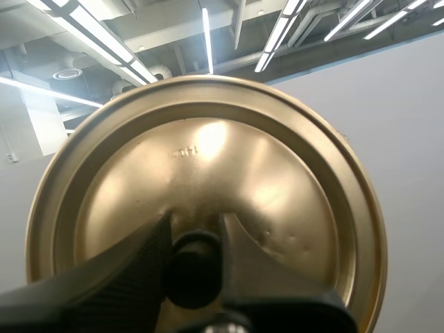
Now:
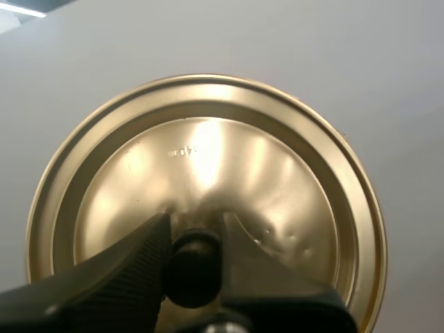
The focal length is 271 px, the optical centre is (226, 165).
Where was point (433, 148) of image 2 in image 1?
[389, 222]
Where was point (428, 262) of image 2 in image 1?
[402, 322]
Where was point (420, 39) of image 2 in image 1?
[369, 148]
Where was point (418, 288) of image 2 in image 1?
out of view
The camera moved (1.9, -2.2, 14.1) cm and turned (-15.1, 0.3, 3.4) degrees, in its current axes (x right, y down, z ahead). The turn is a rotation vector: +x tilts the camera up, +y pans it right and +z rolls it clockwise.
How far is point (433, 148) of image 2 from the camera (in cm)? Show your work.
Same point in image 1: (389, 222)
Lens distortion: small
Corrected for the turn = (389, 222) rotated by (15.1, -0.3, -3.4) degrees = (386, 140)
Shift in x = 386 − 433 = -47 px
Pixels from centre = 386 − 226 = 160 px
Depth = (focal length × move right − pixels from centre × move ahead) ÷ shift = (271 × 1.9 − 160 × 14.1) ÷ (-47) = (514.9 − 2256) ÷ (-47) = -1741.1 ÷ (-47) = 37.0 cm
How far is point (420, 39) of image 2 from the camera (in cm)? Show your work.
Same point in image 1: (369, 148)
Lens distortion: small
Corrected for the turn = (369, 148) rotated by (15.1, -0.3, -3.4) degrees = (372, 64)
Shift in x = 372 − 420 = -48 px
Pixels from centre = 372 − 226 = 146 px
Depth = (focal length × move right − pixels from centre × move ahead) ÷ shift = (271 × 1.9 − 146 × 14.1) ÷ (-48) = (514.9 − 2058.6) ÷ (-48) = -1543.7 ÷ (-48) = 32.2 cm
